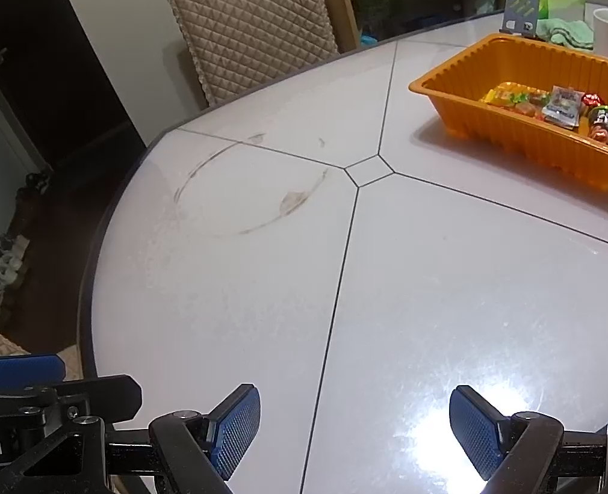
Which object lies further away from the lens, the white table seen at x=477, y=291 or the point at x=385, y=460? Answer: The white table seen at x=477, y=291 is further.
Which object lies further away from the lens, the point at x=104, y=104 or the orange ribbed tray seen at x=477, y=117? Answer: The point at x=104, y=104 is further.
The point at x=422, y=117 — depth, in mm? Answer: 562mm.
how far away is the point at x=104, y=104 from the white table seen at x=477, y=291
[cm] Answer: It's about 295.3cm.
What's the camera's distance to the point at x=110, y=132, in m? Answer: Somewhere near 2.836m.
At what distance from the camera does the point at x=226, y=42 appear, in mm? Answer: The depth is 1239mm.
